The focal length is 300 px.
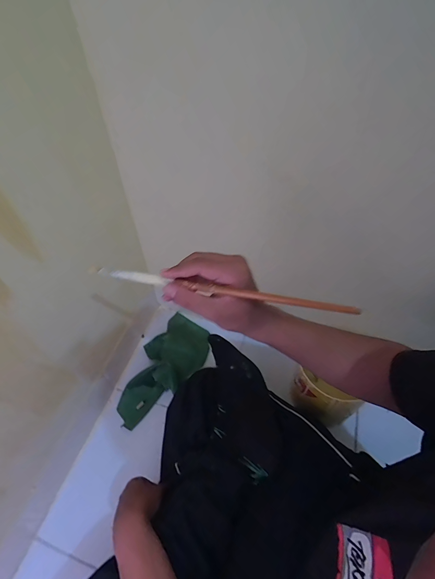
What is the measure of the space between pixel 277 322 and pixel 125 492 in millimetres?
388

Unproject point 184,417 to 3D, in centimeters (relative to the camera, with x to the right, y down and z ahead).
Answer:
(-6.3, 24.3, 57.6)

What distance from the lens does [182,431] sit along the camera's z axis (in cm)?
55.9

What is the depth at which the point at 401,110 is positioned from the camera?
0.973ft

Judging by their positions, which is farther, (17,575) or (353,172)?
(17,575)

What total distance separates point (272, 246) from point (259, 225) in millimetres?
58

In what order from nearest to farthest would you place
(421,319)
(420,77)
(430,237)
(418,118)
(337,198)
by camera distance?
(420,77) < (418,118) < (430,237) < (337,198) < (421,319)

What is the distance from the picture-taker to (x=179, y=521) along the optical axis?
0.433 metres

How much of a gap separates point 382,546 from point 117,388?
623 mm

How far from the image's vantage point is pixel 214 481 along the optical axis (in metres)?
0.470

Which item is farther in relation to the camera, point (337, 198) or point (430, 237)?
point (337, 198)

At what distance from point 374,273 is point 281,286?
8.83 inches

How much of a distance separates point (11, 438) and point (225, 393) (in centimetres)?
33.3

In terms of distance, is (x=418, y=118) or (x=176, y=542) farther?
(x=176, y=542)

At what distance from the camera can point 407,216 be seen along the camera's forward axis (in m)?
0.452

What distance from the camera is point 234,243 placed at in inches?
30.03

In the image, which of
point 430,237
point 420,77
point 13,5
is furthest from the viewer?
point 430,237

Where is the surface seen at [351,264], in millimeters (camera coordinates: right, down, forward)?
(276, -51, 622)

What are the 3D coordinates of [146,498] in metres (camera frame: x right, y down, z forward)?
(-0.114, 0.338, 0.489)

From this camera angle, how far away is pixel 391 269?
56.8 centimetres

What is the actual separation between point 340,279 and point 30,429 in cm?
64.8

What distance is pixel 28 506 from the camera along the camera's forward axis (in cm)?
58.0

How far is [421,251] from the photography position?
0.494 metres
